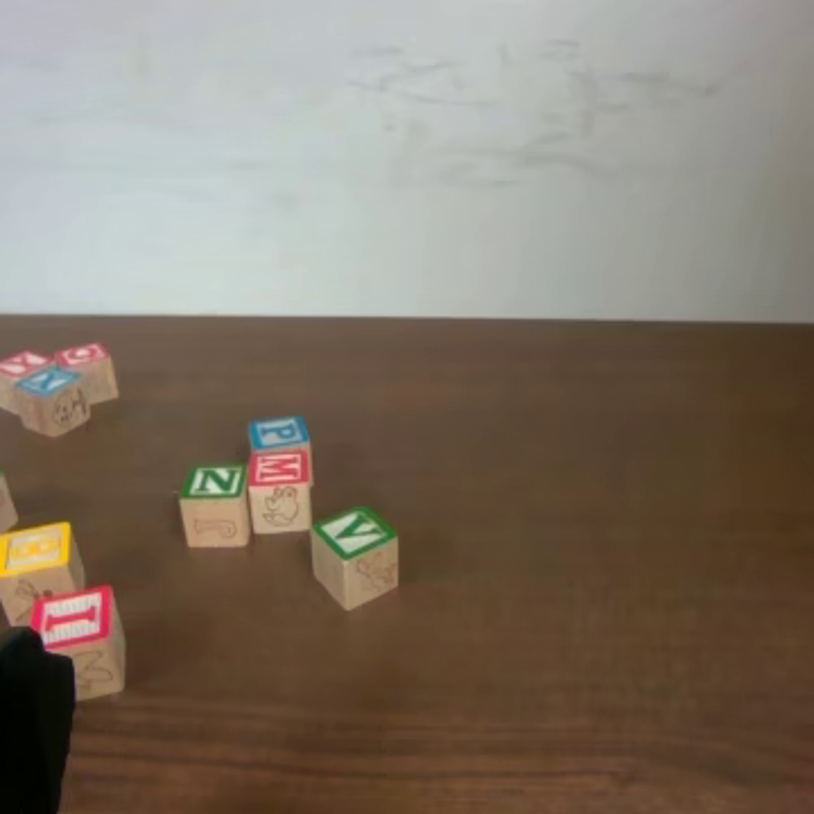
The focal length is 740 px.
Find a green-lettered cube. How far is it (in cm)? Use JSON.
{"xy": [218, 489], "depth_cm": 36.3}
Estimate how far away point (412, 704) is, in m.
0.292
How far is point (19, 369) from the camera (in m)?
0.473
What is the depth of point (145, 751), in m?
0.272
